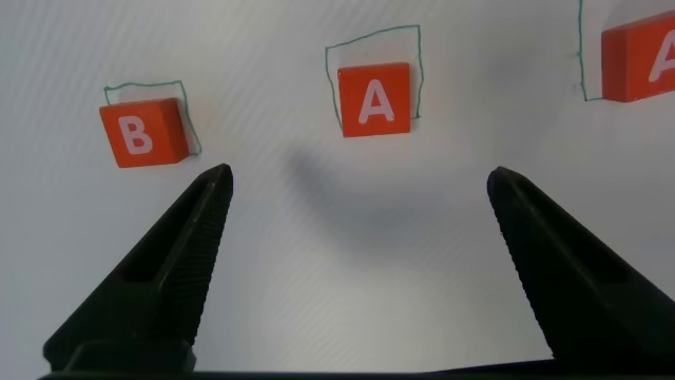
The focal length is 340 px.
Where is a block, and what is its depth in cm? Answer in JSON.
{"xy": [375, 83], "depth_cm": 14.2}
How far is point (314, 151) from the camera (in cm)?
17.0
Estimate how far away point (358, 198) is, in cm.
17.8
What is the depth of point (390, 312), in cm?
20.3
